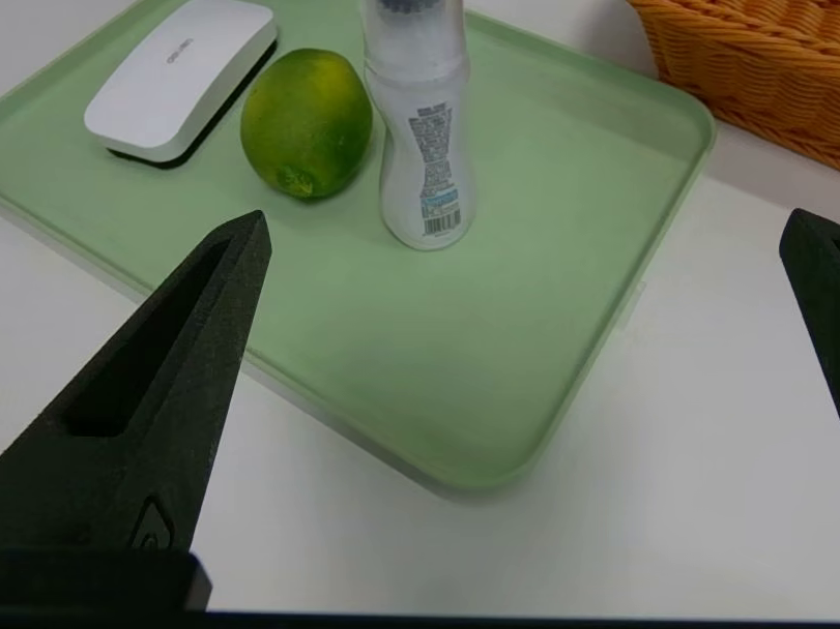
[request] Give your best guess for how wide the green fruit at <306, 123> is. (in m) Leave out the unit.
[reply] 0.064
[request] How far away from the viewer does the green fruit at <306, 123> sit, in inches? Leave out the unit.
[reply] 12.7
